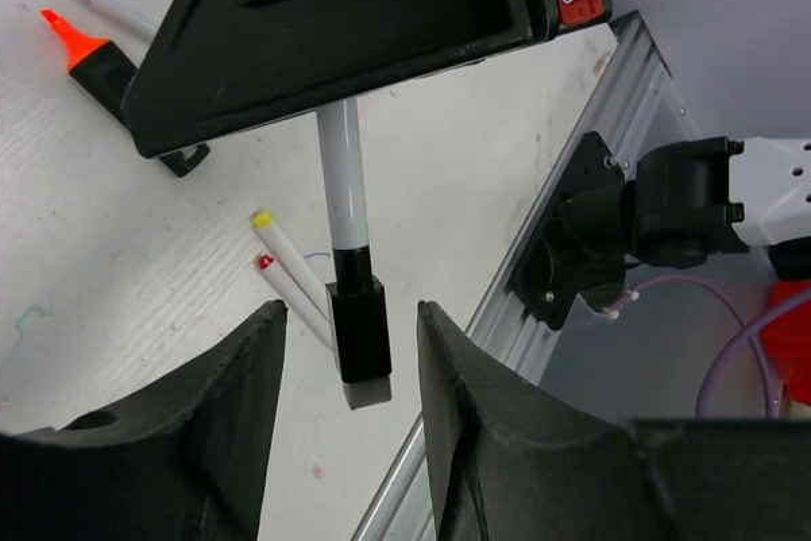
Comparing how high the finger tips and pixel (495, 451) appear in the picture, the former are higher.
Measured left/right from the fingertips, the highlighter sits 132 mm left.
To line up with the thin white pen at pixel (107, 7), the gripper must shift left.
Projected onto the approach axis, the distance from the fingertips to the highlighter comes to 147 mm.
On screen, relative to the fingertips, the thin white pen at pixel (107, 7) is higher.
